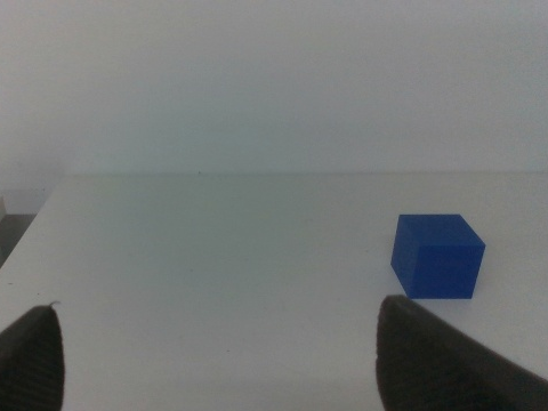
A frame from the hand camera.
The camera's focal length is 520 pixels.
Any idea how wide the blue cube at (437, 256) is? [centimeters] ~6.9 cm
